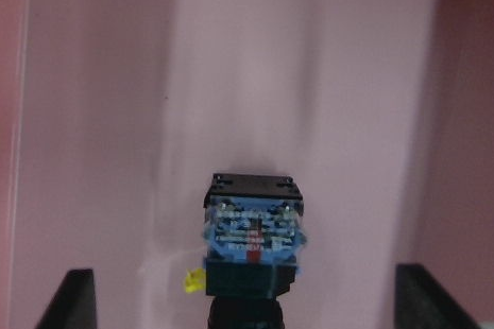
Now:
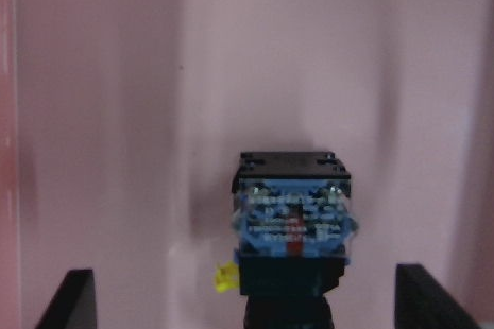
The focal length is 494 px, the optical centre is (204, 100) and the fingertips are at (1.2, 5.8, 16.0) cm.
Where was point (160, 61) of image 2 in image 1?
[149, 91]
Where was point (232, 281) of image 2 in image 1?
[199, 284]
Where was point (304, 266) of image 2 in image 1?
[261, 272]
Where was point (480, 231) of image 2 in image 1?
[412, 250]
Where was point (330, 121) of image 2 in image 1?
[290, 151]
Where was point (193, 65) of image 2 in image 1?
[177, 96]
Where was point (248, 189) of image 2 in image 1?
[217, 204]
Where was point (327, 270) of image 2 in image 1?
[280, 276]
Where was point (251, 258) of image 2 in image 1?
[217, 264]
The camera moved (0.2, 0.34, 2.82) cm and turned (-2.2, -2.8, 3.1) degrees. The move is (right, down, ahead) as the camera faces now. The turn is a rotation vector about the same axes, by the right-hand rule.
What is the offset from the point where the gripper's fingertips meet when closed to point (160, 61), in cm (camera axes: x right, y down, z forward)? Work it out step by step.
In image 1: (149, 91)
Lens distortion: small, but the parallax is too slight for a reliable depth
Depth: about 16.5 cm
Right of the camera = (x - centre x) * depth / focal length = (160 - 204) * 16.5 / 494 = -1.5 cm
Down from the camera = (y - centre y) * depth / focal length = (61 - 100) * 16.5 / 494 = -1.3 cm
Offset = (right, down, depth) - fingertips = (-1.5, -1.3, 16.5) - (1.2, 5.8, 16.0) = (-2.7, -7.1, 0.5) cm
Between the fingers? no
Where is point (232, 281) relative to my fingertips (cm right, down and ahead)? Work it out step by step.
In image 1: (199, 284)
Lens distortion: small
Without the rotation = (199, 284) rotated by (2.2, 2.8, -3.1) degrees = (232, 262)
Parallax in y = 262 - 281 = -19 px
Pixels from centre = 262 - 100 = 162 px
Depth = (focal length * move down - pixels from centre * move ahead) / parallax = (494 * 0.34 - 162 * 2.82) / (-19) = (167.96 - 456.84) / (-19) = -288.88 / (-19) = 15.2 cm
Right of the camera = (x - centre x) * depth / focal length = (232 - 204) * 15.2 / 494 = 0.9 cm
Down from the camera = (y - centre y) * depth / focal length = (281 - 100) * 15.2 / 494 = 5.6 cm
Offset = (right, down, depth) - fingertips = (0.9, 5.6, 15.2) - (1.2, 5.8, 16.0) = (-0.3, -0.2, -0.8) cm
Between the fingers? yes
